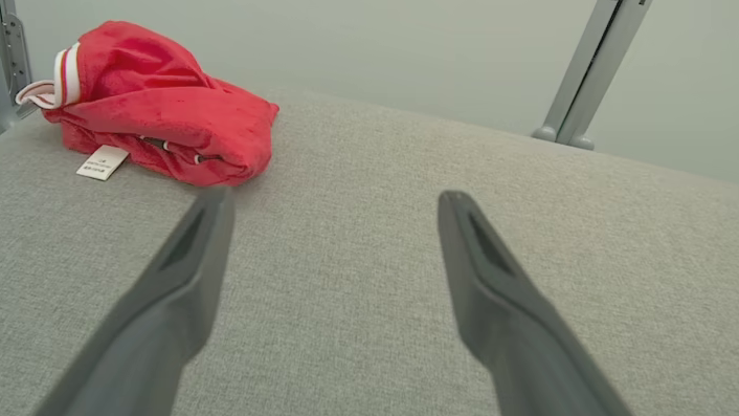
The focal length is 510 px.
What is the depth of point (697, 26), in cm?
75.7
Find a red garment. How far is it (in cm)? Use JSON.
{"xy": [132, 99], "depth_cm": 35.3}
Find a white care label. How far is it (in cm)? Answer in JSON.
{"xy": [98, 165], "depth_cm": 36.9}
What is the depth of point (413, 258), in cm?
33.3
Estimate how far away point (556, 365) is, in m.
0.066
